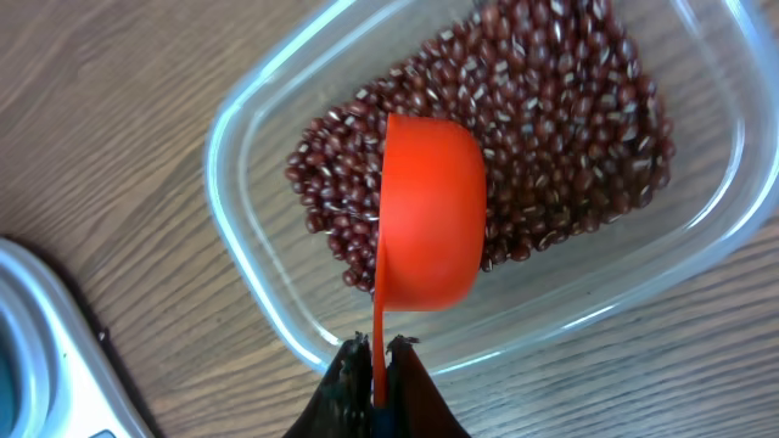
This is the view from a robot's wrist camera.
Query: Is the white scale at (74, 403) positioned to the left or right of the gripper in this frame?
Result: left
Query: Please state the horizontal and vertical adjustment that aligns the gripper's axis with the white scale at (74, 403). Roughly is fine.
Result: left: 20 centimeters; down: 14 centimeters
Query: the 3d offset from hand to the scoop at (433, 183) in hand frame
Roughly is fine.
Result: right: 1 centimeter; up: 4 centimeters; forward: 2 centimeters
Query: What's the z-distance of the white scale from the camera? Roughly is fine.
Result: roughly 25 centimeters
